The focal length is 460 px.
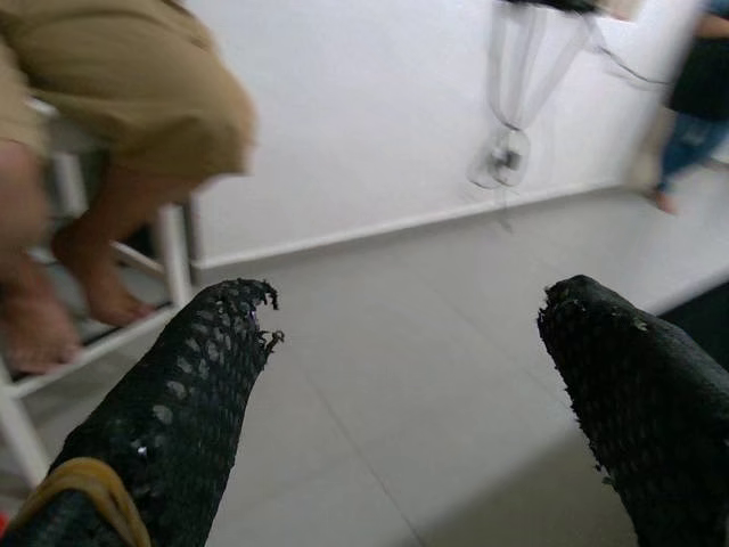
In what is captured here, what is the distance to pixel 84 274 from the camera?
84.6 cm

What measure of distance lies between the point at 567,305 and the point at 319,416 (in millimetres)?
1049

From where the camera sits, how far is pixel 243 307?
8.7cm

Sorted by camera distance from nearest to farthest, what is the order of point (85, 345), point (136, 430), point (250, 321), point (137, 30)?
point (136, 430) → point (250, 321) → point (137, 30) → point (85, 345)

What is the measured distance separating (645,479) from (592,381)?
17 millimetres

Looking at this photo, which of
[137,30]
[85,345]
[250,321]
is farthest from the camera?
[85,345]

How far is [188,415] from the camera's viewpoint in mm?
64

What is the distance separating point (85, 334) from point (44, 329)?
0.072 meters

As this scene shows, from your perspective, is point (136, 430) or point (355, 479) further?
point (355, 479)

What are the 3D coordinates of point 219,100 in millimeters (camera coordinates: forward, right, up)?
(586, -174, 209)

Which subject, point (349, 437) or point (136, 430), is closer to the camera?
point (136, 430)

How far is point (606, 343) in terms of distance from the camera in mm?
78

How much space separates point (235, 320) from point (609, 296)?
2.73 inches

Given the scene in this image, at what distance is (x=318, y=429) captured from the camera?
41.23 inches

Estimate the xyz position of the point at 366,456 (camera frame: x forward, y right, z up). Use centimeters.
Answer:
(100.6, 1.8, -41.2)

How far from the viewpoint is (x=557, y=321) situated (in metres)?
0.092

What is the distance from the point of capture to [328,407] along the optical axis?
1.098 metres

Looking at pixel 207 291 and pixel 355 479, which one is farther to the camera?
pixel 355 479

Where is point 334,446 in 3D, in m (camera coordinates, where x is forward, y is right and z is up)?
(1.015, -0.051, -0.393)

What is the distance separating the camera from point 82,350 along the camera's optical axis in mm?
839

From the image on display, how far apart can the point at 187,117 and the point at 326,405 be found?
0.752 metres

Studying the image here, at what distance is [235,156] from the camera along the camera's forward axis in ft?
1.993
